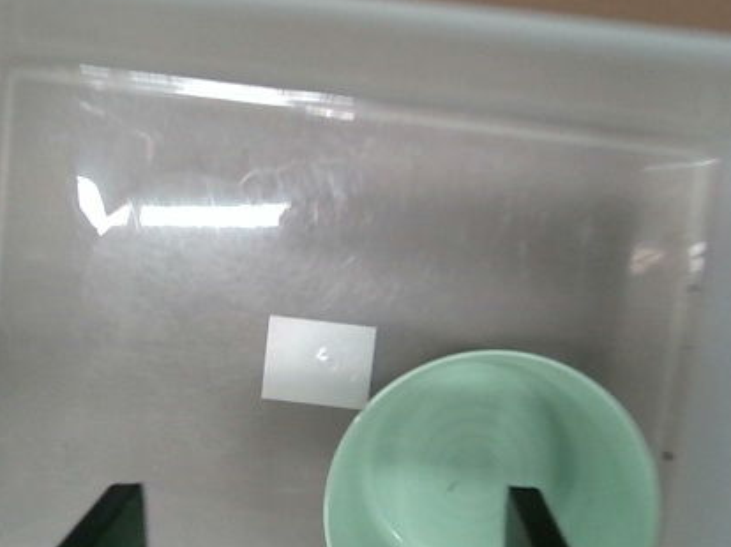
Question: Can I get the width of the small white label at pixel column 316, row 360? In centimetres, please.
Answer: 4.4 centimetres

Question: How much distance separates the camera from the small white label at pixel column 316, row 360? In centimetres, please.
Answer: 28.7 centimetres

